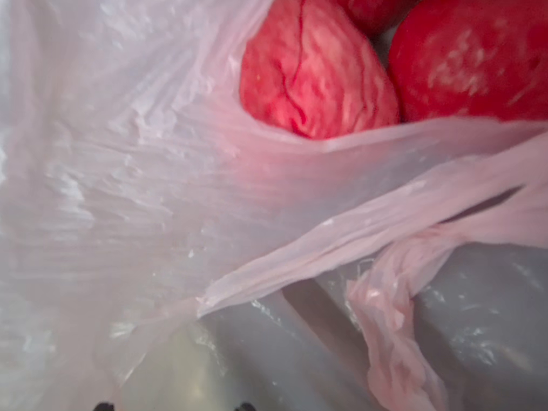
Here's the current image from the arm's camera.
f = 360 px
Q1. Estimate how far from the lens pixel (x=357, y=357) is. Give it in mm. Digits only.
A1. 153

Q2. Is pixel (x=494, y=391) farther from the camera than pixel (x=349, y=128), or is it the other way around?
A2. pixel (x=494, y=391)

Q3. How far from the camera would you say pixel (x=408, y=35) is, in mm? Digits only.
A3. 126

